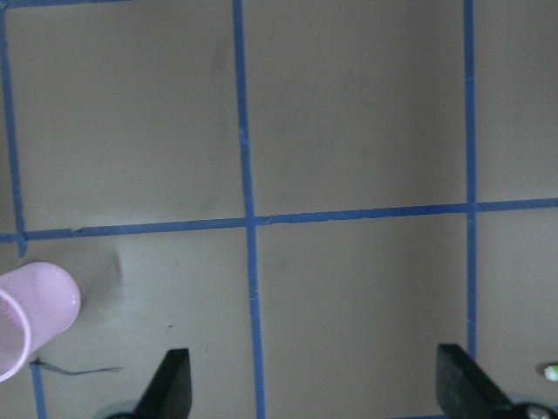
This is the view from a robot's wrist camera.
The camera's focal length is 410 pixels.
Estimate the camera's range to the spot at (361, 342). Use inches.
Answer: 17.7 inches
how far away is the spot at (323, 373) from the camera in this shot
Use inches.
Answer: 17.8 inches
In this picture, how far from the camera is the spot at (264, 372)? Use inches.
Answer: 17.8 inches
